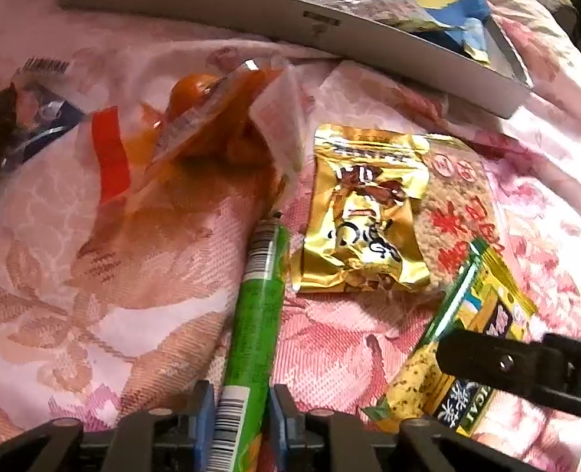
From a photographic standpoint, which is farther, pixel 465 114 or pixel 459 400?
pixel 465 114

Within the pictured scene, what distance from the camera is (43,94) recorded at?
194mm

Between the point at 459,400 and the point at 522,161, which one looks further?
the point at 522,161

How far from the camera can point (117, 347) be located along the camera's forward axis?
0.467 feet

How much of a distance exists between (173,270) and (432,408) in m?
0.12

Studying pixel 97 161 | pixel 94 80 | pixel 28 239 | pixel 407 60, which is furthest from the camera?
pixel 407 60

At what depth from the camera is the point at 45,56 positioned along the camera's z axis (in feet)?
0.70

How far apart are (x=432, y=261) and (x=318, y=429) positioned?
0.430 ft

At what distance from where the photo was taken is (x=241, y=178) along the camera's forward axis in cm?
19.9

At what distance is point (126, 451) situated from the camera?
0.07 meters

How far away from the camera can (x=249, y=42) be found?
25.0 centimetres

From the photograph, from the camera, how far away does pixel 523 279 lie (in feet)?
0.83

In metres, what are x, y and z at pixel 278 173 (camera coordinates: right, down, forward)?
(-0.005, -0.029, 0.202)

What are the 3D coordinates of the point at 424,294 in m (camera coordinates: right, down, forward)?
(0.066, 0.027, 0.205)

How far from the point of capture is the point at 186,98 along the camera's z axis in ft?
0.67

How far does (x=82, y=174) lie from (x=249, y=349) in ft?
0.36

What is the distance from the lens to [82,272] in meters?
0.16

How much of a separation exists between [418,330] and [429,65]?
0.607 feet

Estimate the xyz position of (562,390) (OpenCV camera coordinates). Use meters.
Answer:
(0.081, 0.041, 0.104)

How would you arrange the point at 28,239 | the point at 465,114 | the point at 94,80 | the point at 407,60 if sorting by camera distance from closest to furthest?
the point at 28,239, the point at 94,80, the point at 407,60, the point at 465,114

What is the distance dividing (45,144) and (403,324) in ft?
0.63

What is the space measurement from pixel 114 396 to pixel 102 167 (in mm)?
106

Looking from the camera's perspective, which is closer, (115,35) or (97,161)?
(97,161)
